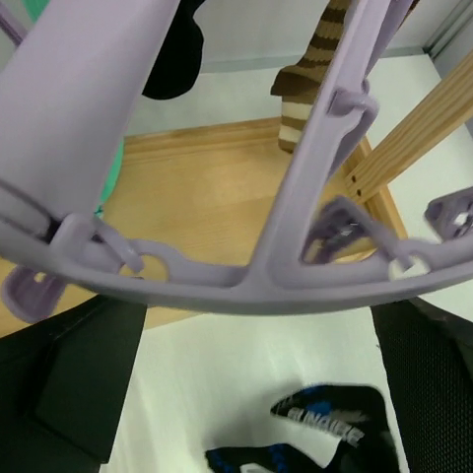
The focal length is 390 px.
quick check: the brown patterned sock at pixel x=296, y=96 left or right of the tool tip Looks like right.
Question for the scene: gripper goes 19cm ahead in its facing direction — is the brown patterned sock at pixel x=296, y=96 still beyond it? Yep.
